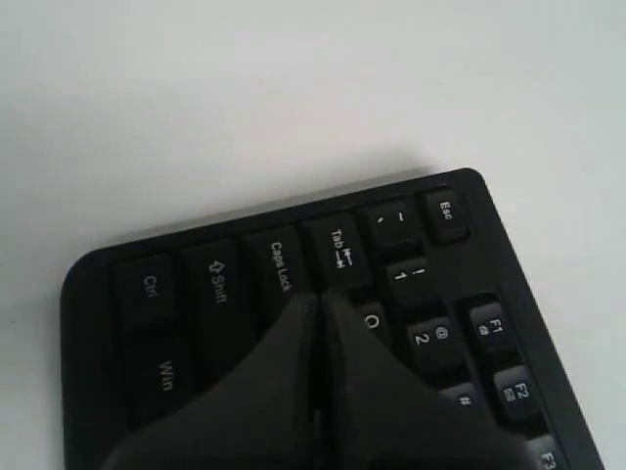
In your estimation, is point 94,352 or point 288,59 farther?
point 288,59

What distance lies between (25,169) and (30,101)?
0.026 m

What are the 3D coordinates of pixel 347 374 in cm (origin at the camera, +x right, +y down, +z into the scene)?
(0.6, 2.5, 7.6)

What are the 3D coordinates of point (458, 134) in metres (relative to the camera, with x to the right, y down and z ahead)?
(0.057, -0.031, 0.189)

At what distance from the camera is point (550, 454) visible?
0.443 ft

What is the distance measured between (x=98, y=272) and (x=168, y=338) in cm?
2.9

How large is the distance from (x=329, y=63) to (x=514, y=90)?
0.078 meters

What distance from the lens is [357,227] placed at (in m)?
0.153

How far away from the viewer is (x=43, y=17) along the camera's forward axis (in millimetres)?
178

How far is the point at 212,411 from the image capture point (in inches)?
2.48

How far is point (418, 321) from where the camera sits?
14.4cm

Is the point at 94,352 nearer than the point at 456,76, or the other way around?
the point at 94,352

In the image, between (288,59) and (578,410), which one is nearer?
(578,410)

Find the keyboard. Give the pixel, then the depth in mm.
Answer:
[245, 273], 143 mm

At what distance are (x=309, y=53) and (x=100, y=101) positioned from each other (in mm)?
80

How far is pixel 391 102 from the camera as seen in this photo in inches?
7.45

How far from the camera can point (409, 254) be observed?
0.151 meters

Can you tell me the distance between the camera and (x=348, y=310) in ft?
0.328
